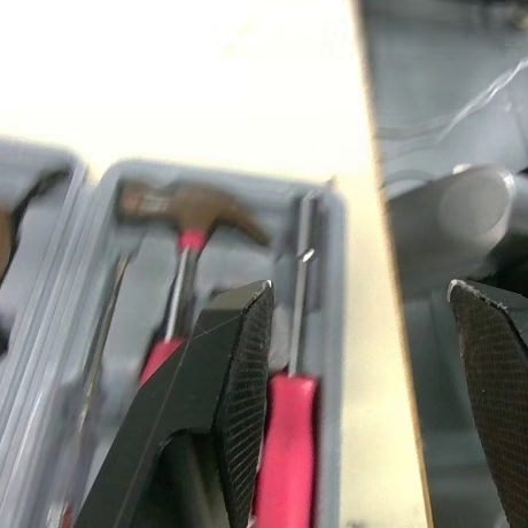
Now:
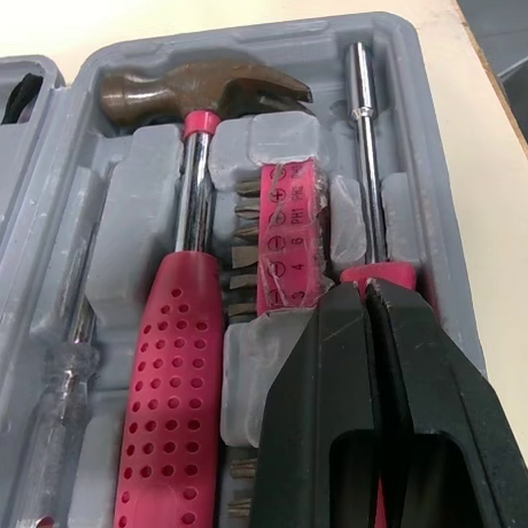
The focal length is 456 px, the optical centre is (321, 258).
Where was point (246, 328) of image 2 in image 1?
hidden
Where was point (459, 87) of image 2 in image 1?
[366, 245]
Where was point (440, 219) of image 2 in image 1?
[335, 349]
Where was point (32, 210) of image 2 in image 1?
[65, 290]
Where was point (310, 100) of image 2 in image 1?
[269, 238]
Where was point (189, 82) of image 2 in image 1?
[190, 210]
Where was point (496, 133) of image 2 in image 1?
[382, 285]
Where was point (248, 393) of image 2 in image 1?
hidden
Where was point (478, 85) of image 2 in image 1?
[378, 246]
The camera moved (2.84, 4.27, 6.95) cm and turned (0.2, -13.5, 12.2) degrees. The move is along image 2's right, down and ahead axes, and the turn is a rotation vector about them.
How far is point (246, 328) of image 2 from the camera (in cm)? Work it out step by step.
Same point in image 1: hidden, so can't triangulate
Depth: about 10.7 cm
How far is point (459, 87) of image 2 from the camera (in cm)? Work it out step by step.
Same point in image 1: (366, 245)
Lens distortion: small
Corrected for the turn = (366, 245) rotated by (-0.2, 13.5, -12.2) degrees = (474, 224)
Shift in y = 224 - 87 = 137 px
Pixels from centre = 224 - 258 = -34 px
Depth = (focal length * move down - pixels from centre * move ahead) / shift = (456 * 4.27 - (-34) * 6.95) / 137 = (1947.12 - (-236.3)) / 137 = 2183.42 / 137 = 15.9 cm
